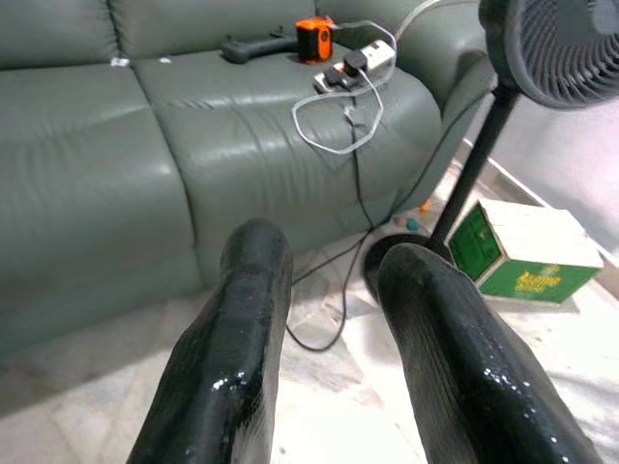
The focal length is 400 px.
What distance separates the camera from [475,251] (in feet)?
3.295

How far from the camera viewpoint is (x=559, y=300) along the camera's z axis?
1.038 metres

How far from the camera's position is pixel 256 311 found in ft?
0.203

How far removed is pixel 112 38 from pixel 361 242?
0.799 meters

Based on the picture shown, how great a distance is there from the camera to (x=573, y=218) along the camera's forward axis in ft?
3.429

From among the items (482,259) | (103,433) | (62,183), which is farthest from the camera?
(482,259)

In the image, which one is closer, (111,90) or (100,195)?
(100,195)

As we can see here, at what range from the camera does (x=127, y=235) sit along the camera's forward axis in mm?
618

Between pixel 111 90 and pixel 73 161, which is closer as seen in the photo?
pixel 73 161

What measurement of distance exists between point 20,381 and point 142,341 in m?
0.240

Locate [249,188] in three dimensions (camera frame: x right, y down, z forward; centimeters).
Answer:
(-10.8, -7.8, 67.2)

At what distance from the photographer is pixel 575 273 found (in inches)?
37.47

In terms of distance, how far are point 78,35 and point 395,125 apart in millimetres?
719

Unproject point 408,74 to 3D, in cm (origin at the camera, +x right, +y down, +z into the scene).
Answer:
(21.0, -34.7, 85.6)

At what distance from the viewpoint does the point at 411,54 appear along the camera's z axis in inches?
33.89

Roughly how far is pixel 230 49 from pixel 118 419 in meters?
0.821

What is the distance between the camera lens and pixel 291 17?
1046mm

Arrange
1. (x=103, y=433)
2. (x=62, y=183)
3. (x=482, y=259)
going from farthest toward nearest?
1. (x=482, y=259)
2. (x=103, y=433)
3. (x=62, y=183)

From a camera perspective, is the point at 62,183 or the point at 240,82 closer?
the point at 62,183

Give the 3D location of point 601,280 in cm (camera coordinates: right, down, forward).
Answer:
(83.1, 13.5, 112.7)

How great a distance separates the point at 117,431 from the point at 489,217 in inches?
37.26

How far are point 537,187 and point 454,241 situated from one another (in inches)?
14.98

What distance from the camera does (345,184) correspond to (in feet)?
2.505
